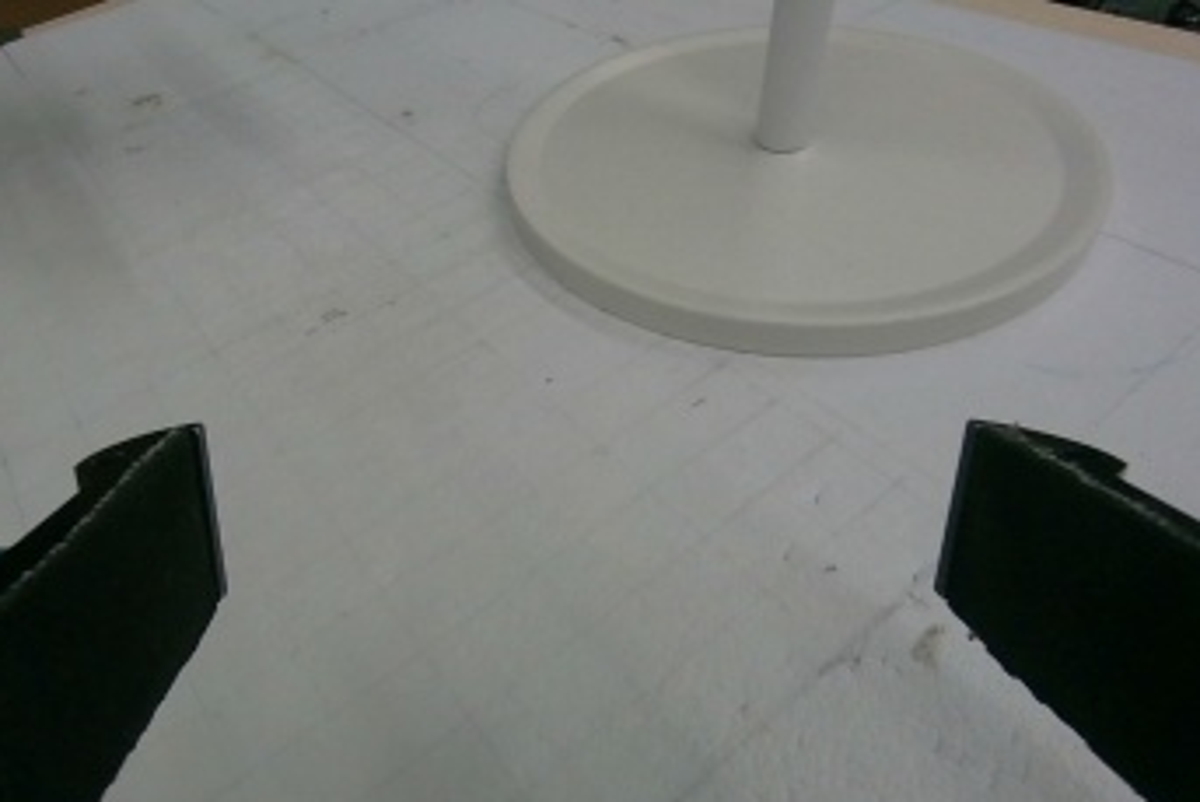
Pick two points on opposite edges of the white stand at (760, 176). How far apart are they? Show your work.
Actual size: about 19.6 cm
Endpoints: (509, 176), (1107, 176)
Apparent size = 1107 - 509 = 598 px
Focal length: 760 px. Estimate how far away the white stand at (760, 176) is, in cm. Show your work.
Distance from the camera = focal length * actual size / apparent size = 760 * 19.6 / 598 = 24.9 cm
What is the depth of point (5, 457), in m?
0.236
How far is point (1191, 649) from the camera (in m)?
0.066
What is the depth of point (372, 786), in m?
0.155
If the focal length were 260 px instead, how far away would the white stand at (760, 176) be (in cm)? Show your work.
Distance from the camera = focal length * actual size / apparent size = 260 * 19.6 / 598 = 8.5 cm
